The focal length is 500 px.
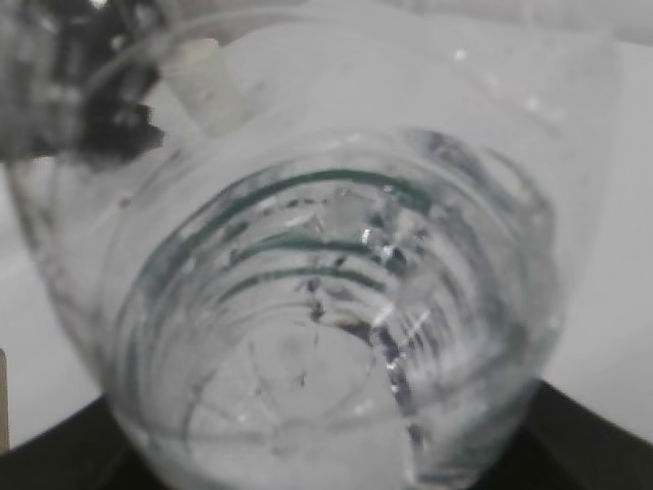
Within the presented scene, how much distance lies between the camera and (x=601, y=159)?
1.111 ft

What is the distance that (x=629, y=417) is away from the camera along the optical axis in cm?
21.4

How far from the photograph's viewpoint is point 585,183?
32.7 cm

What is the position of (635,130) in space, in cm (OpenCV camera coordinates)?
(21.2, -6.7, 35.0)

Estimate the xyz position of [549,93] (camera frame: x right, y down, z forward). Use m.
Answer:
(0.183, -0.111, 0.417)

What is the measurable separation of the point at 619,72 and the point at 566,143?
10.2cm

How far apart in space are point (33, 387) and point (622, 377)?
31.2 cm

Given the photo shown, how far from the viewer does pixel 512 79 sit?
450 mm

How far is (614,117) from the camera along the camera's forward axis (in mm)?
367

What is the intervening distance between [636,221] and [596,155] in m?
0.069

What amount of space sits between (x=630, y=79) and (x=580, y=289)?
8.76 inches

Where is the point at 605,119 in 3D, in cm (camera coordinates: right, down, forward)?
(20.2, -7.8, 36.8)

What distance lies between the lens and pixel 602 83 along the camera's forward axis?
1.326ft

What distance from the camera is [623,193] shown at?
310 millimetres

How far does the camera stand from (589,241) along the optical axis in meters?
0.291

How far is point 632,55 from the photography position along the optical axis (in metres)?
0.422

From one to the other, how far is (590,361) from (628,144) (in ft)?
0.580
